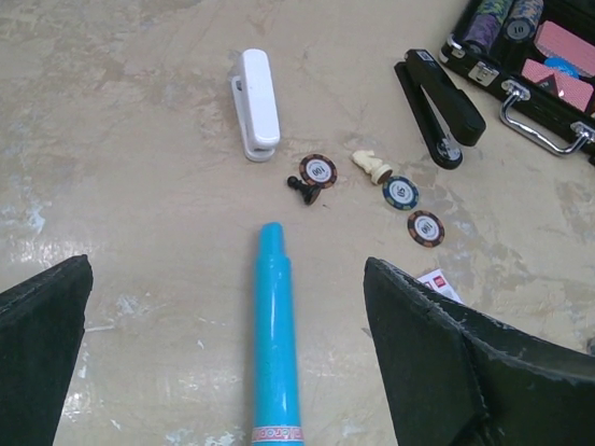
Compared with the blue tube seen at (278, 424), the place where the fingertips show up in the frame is higher.
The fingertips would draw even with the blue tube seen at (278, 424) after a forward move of 1.0 centimeters.
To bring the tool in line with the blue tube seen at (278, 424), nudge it right.
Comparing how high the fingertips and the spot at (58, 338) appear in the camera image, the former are higher.
